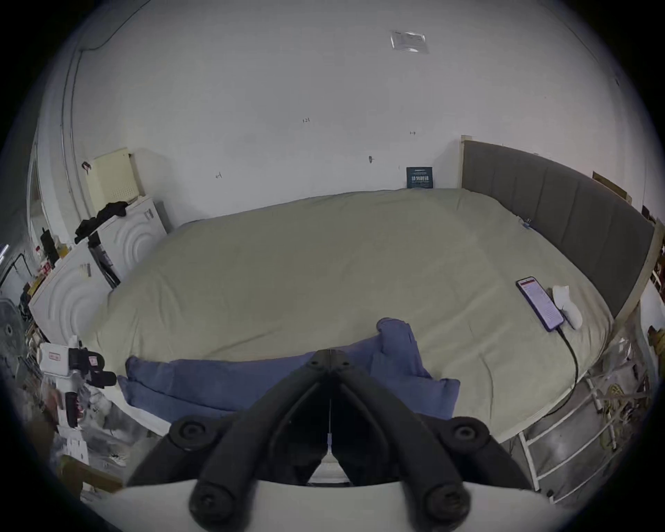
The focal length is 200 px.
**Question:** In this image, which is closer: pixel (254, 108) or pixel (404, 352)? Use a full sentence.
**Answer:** For pixel (254, 108) versus pixel (404, 352), closer to the camera is pixel (404, 352).

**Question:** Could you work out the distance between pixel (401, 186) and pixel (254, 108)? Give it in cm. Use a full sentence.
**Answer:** Measured in 3D, the distance from pixel (401, 186) to pixel (254, 108) is 102.6 centimetres.

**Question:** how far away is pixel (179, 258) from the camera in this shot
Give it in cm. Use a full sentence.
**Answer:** Pixel (179, 258) has a depth from the camera of 71.4 centimetres.

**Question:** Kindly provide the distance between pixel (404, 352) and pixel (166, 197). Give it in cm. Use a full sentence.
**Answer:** The straight-line distance between pixel (404, 352) and pixel (166, 197) is 180.2 centimetres.

